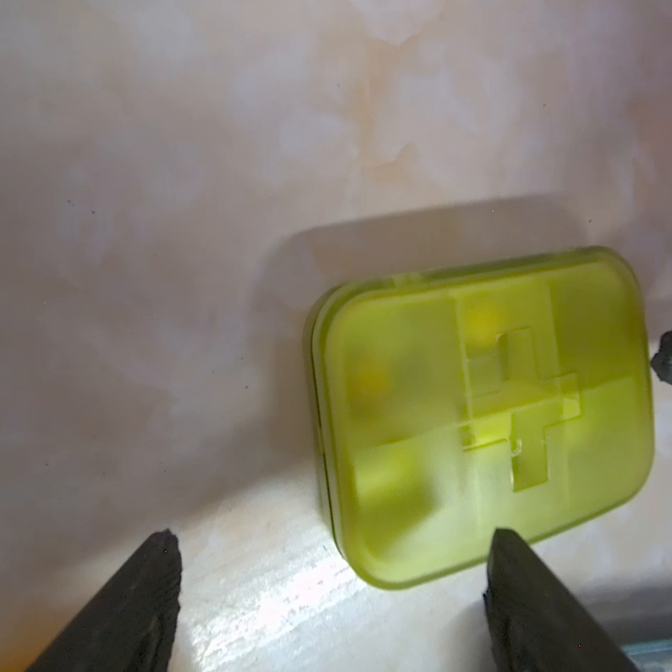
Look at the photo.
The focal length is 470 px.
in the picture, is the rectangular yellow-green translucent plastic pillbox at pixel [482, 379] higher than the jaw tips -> Yes.
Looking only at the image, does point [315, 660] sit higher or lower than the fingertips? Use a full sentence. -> In the image, point [315, 660] appears lower than the fingertips.
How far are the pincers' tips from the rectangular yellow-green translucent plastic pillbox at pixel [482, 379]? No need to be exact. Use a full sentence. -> The straight-line distance between the gripper tips and the rectangular yellow-green translucent plastic pillbox at pixel [482, 379] is 6 centimeters.
